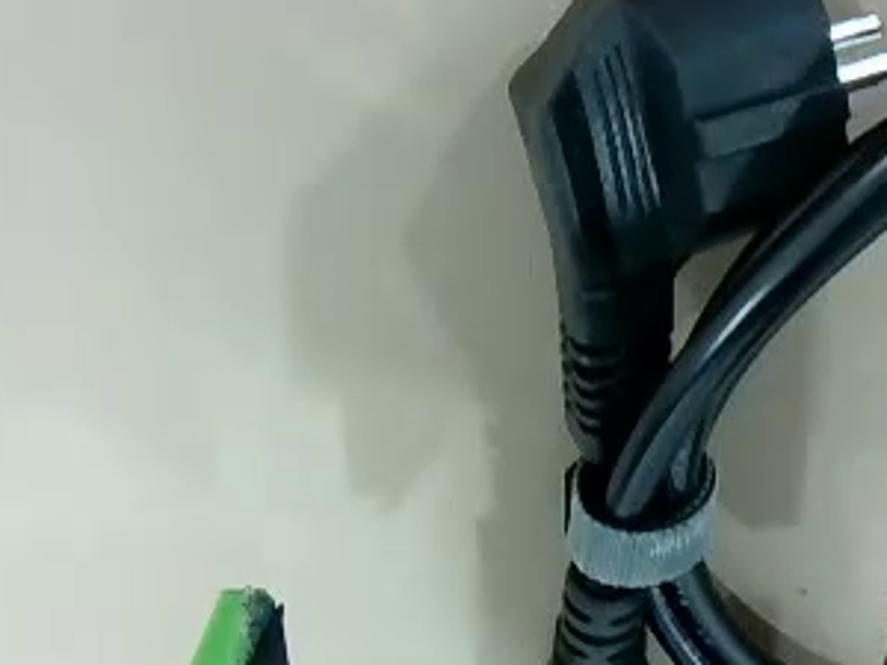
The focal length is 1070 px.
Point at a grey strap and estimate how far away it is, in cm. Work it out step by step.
Location: (622, 560)
Opposite edges: (566, 533), (713, 529)
Span in the image = √((713 − 566)² + (533 − 529)²) = 147 px
True span ≈ 2.0 cm
Depth = focal length × true span ÷ span in the image = 1070 × 2.0 ÷ 147 = 14.6 cm
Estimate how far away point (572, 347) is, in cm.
13.7
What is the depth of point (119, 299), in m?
0.161
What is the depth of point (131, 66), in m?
0.147
